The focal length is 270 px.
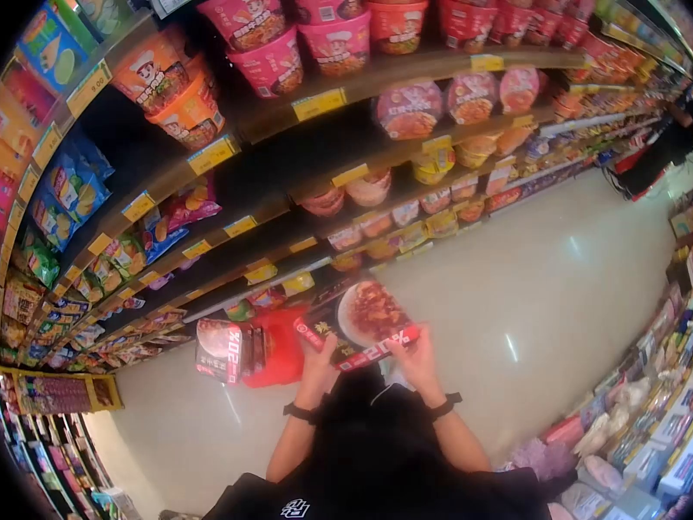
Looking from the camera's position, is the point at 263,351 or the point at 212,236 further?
the point at 263,351

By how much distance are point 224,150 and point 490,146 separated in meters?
0.791

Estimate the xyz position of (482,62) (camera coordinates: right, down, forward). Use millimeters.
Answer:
(257, -384, 357)

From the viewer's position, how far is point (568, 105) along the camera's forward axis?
1.890 feet

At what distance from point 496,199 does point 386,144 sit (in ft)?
3.151

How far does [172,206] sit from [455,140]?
82.4 cm

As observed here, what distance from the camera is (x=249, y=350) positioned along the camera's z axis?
0.726m

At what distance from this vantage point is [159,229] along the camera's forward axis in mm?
595

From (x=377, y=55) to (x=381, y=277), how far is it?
122.4 cm

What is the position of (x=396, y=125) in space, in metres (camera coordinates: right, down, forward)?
(0.115, -0.318, 0.561)

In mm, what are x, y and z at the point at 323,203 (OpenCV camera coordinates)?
(-71, -171, 794)

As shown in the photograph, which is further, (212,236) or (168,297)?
(168,297)

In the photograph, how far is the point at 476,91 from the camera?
49.8 cm

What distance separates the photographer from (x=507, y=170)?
0.984 meters

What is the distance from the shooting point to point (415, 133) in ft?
1.918

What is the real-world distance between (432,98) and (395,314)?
1.576 ft

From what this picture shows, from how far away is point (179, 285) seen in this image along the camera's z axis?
3.089ft

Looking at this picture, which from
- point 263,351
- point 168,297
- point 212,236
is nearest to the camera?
point 212,236

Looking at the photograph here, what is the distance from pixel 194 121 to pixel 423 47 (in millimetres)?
412

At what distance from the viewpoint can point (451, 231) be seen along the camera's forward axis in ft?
4.520

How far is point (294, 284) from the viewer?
1.326 meters

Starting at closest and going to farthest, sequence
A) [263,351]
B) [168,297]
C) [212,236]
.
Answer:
[212,236] < [263,351] < [168,297]
